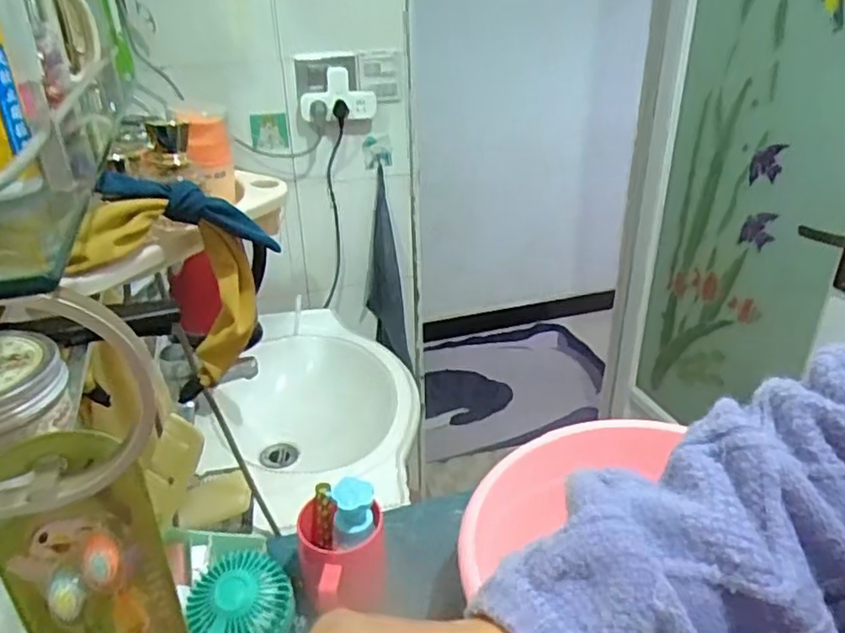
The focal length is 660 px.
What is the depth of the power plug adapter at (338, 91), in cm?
128.7
